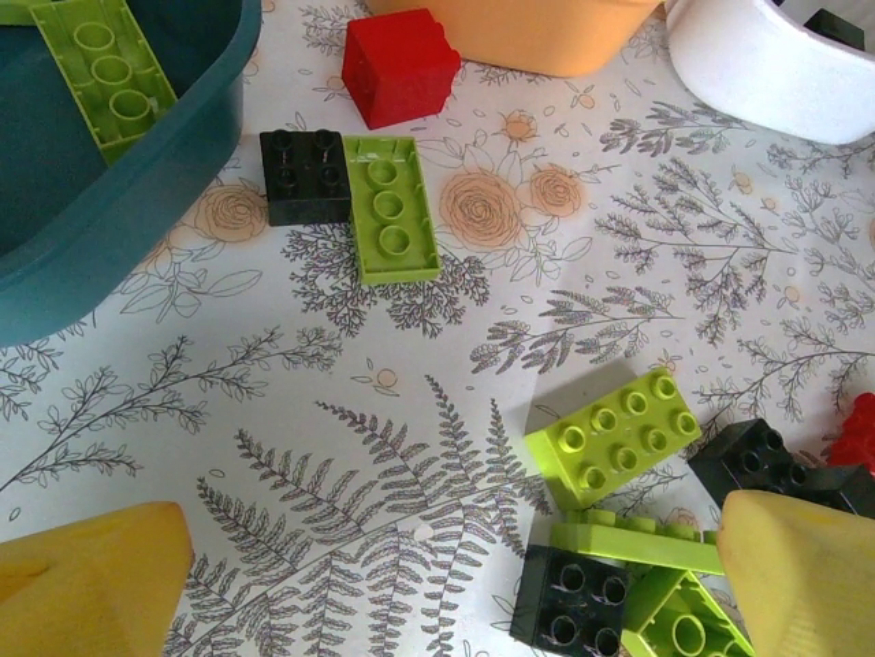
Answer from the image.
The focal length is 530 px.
Prompt: Quick check: is the hand left or right of the dark teal tub at (x=82, y=262) in the frame?
Response: right

Prompt: which direction does the dark teal tub at (x=82, y=262) need to be dragged to reach the loose red brick at (x=399, y=66), right or left?
Response: right

Prompt: As the camera sees it, how much left or right, up or down, and forward or back does the dark teal tub at (x=82, y=262) need to travel to get to the black brick at (x=304, y=174)?
Response: right 0.048 m, up 0.041 m and forward 0.056 m

Prompt: Destination is the lime green brick at (x=391, y=210). Moving the dark teal tub at (x=82, y=262) there: closer to the camera or farther from the camera?
Response: farther

